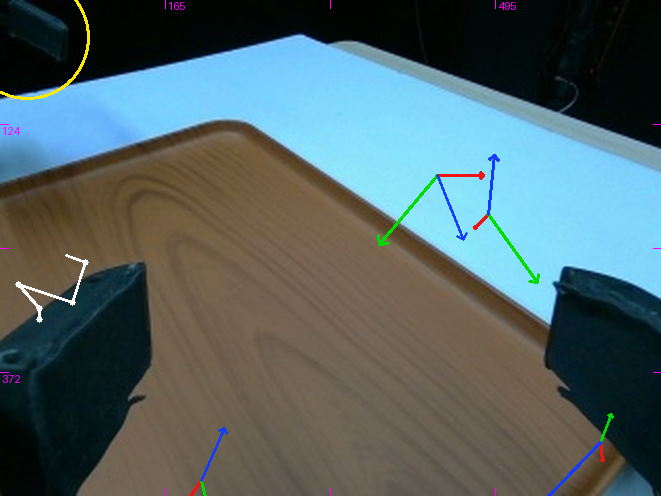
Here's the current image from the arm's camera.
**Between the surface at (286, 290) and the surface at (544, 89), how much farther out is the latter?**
approximately 133.0 cm

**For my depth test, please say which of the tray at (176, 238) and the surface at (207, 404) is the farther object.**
the tray at (176, 238)

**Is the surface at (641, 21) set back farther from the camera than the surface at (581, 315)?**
yep

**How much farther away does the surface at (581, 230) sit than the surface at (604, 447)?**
approximately 12.6 cm

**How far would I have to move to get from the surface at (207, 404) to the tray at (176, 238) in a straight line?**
approximately 13.1 cm

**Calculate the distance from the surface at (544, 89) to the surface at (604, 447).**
approximately 165.5 cm

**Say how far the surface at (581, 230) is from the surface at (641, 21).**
approximately 153.6 cm

